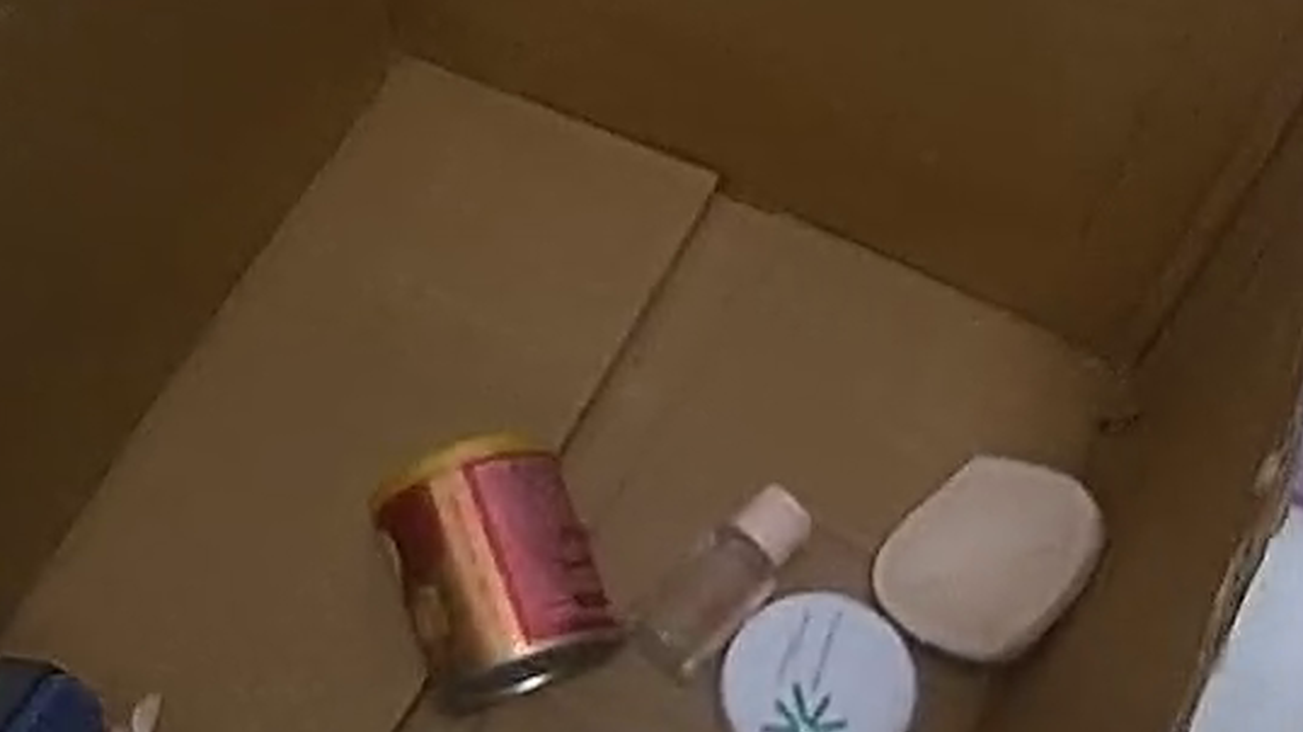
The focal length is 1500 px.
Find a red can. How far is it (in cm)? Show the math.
Location: (490, 549)
Endpoints: (449, 446), (539, 686)
Span in the image = √((539 - 449)² + (686 - 446)²) = 256 px
Actual span ≈ 7.0 cm
Distance from the camera = focal length × actual span / span in the image = 1500 × 7.0 / 256 = 41.0 cm
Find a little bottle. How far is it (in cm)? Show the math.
Location: (679, 626)
Endpoints: (650, 660), (797, 500)
Span in the image = √((797 - 650)² + (660 - 500)²) = 217 px
Actual span ≈ 6.4 cm
Distance from the camera = focal length × actual span / span in the image = 1500 × 6.4 / 217 = 44.2 cm
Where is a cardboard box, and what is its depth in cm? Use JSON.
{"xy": [667, 69], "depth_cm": 48.2}
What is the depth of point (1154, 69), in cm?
38.1
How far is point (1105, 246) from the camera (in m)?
0.449
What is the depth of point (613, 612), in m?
0.441
